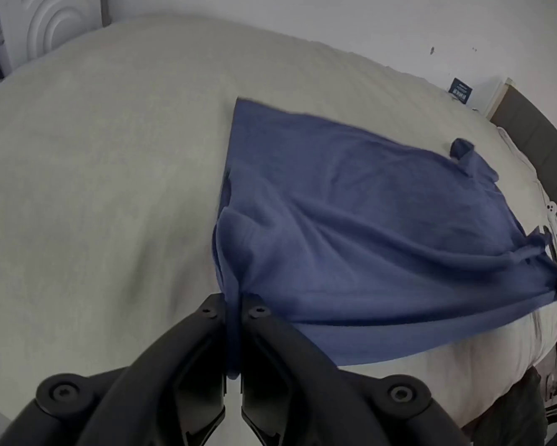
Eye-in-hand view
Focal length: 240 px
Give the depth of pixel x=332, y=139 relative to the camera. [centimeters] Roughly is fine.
Around 29 cm.

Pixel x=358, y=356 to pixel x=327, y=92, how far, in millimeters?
I get 430 mm.

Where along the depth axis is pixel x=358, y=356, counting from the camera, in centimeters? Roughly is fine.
Its depth is about 16 cm.

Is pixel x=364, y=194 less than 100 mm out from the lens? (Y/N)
N

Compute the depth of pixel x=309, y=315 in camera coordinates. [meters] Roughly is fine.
Roughly 0.17 m from the viewpoint.

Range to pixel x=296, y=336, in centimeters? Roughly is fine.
8 cm, roughly.

